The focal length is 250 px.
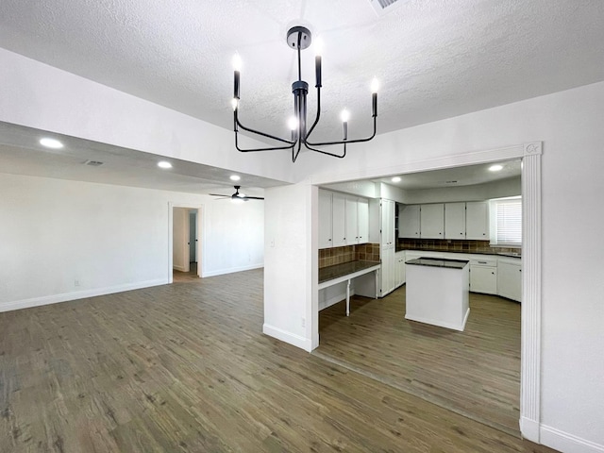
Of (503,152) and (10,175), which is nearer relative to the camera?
(503,152)

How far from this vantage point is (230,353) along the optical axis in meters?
3.09

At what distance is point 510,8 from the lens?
1110 millimetres

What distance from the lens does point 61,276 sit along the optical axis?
517cm

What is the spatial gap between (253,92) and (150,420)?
2.73 metres

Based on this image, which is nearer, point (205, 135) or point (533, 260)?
point (533, 260)

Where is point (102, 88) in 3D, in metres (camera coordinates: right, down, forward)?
(-1.40, -0.97, 1.74)

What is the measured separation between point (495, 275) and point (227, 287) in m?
6.38

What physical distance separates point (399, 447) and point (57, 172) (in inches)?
249

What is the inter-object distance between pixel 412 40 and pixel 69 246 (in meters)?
6.95

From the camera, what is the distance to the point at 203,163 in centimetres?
234

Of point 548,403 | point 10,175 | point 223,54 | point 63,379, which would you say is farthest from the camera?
point 10,175

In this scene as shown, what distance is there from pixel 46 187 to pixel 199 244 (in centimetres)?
357

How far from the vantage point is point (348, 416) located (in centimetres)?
207

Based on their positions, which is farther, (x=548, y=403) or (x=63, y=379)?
(x=63, y=379)

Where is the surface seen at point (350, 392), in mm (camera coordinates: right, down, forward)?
(466, 1587, 2375)

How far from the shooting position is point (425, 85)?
1.73 meters

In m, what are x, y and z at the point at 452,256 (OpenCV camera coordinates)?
(3.71, 0.73, 6.11)

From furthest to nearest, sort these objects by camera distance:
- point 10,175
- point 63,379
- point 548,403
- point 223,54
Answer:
point 10,175 > point 63,379 > point 548,403 > point 223,54

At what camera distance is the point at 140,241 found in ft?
20.7

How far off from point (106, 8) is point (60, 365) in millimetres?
3574

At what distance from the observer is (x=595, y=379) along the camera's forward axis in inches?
66.2

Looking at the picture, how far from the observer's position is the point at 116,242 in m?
5.91
